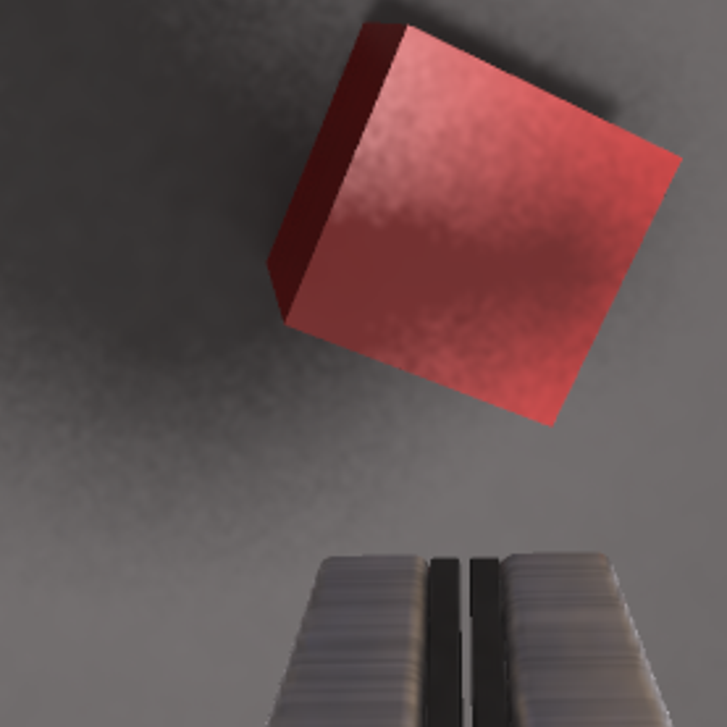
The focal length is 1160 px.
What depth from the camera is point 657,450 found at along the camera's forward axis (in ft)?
0.874

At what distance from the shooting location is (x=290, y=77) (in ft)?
0.763

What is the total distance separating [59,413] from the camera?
0.245 m

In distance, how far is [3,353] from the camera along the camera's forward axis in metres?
0.240

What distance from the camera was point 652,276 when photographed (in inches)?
10.01

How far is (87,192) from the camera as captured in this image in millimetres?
234

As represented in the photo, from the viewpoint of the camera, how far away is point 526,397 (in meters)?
0.203

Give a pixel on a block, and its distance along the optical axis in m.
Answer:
[463, 221], 0.193 m

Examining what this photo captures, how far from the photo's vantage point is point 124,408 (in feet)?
0.809

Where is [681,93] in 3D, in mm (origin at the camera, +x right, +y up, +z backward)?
(67, 56, -244)
